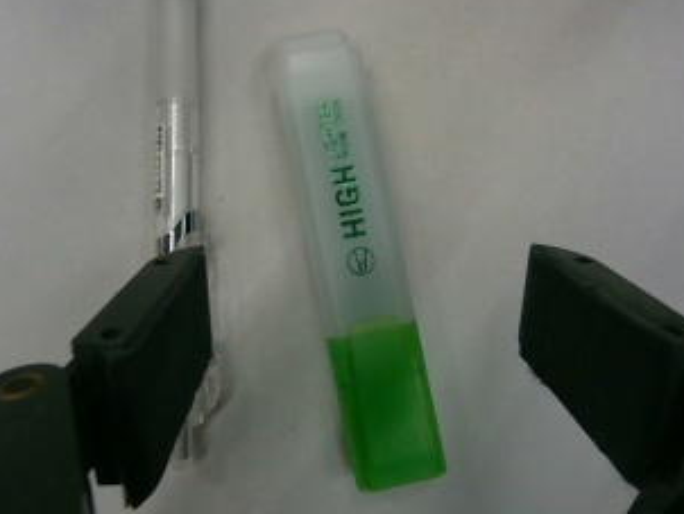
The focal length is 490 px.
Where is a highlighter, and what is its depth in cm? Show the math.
Position in the image: (392, 440)
Endpoints: (311, 34), (401, 483)
Apparent span = sqrt((401 - 311)^2 + (483 - 34)^2) = 458 px
Physical span ≈ 11.8 cm
Distance = focal length * physical span / apparent span = 490 * 11.8 / 458 = 12.6 cm
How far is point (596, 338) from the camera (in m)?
0.078
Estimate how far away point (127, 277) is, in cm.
13.5
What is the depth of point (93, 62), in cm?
14.1
